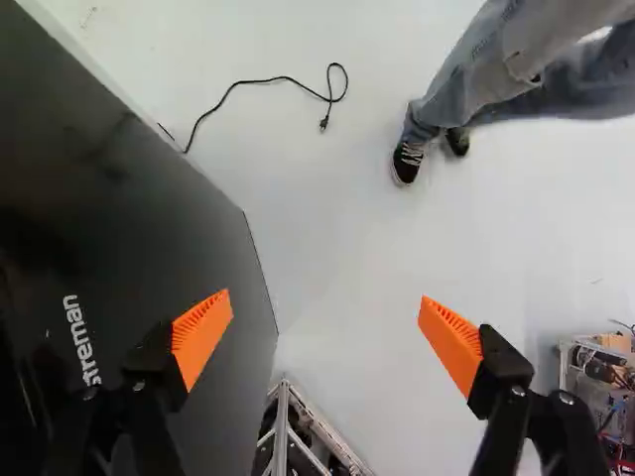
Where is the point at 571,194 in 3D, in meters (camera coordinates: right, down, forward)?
(1.149, -0.258, 1.095)

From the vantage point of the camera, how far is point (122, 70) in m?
0.845

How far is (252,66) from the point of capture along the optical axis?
0.915m

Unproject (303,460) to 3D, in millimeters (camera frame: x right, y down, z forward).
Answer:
(-54, 481, 537)

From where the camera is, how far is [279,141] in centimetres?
91.9

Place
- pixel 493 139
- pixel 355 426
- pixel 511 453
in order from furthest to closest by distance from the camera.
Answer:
pixel 493 139 → pixel 355 426 → pixel 511 453

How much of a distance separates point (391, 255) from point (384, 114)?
587mm

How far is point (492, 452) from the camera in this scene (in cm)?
8.1

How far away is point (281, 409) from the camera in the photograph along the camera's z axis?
2.031 feet

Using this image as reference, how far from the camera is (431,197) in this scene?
1003mm

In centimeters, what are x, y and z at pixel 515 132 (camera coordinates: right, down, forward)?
(85.7, -53.3, 106.6)

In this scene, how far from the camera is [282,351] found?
0.869 m

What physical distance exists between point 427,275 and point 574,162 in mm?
936

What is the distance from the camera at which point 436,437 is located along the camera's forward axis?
3.085 ft

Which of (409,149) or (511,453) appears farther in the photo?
(409,149)

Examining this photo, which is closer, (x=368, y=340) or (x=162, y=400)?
(x=162, y=400)

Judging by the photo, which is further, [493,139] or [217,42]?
[493,139]

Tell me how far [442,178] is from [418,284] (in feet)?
1.508

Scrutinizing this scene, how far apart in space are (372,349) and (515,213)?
87.5 centimetres

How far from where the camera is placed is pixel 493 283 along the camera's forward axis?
103.3 centimetres

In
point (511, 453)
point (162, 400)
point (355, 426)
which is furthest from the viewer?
point (355, 426)

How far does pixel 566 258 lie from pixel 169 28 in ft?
6.359

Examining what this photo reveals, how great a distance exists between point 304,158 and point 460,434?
1.285 metres
